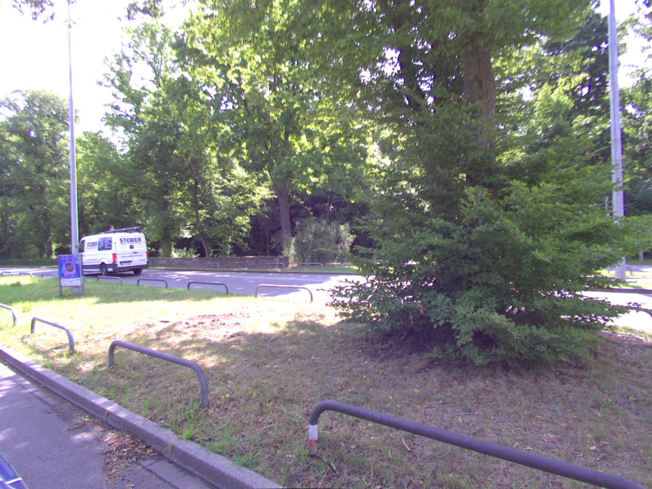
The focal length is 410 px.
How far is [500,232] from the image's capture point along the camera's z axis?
12.8 feet

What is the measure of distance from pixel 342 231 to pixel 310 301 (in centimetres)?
1648

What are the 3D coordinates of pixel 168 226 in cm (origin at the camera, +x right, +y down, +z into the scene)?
(-1441, -158, 3628)

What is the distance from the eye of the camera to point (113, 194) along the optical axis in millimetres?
41005

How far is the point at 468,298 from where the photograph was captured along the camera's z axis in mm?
3922

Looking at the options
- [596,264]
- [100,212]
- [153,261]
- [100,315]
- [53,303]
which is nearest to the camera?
[596,264]

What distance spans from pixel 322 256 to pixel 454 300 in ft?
74.0

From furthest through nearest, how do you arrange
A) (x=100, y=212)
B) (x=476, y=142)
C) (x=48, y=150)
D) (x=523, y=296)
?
(x=48, y=150) > (x=100, y=212) > (x=476, y=142) > (x=523, y=296)

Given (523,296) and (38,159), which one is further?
(38,159)

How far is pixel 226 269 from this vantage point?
27.8 m

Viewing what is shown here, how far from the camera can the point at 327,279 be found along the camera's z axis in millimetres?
17297

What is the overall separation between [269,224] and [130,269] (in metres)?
19.2

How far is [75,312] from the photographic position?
8260 millimetres

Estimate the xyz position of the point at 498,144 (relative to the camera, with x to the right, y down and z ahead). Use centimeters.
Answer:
(198, -112, 481)

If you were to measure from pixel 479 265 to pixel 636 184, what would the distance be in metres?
1.70

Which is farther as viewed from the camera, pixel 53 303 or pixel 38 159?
pixel 38 159

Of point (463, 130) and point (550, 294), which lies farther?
point (463, 130)

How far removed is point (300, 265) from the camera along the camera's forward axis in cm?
2253

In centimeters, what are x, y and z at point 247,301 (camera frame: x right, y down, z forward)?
(-192, 134, 978)

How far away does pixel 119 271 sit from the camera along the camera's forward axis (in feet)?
65.7

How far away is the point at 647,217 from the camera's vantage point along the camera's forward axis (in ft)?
15.9

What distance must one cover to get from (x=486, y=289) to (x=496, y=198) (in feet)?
2.81

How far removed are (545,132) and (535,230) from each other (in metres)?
1.20
